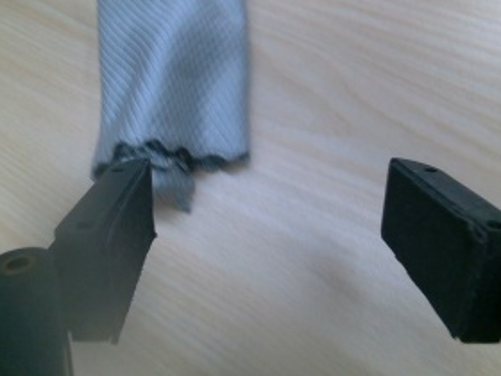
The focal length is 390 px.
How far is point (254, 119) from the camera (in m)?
0.164
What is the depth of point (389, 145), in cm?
15.5
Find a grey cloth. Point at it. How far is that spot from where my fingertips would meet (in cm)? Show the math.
Where the fingertips would meet: at (264, 183), depth ≈ 11.2 cm
Grey cloth: at (174, 74), depth ≈ 15.3 cm
Ahead = object depth - fingertip depth = 15.3 - 11.2 = 4.1 cm
Right of the fingertips ≈ -3.2 cm
Down from the fingertips ≈ -4.1 cm
Total distance = √(ahead² + right² + down²) = √(4.1² + (-3.2)² + (-4.1)²) = 6.6 cm
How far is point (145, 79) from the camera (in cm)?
15.0
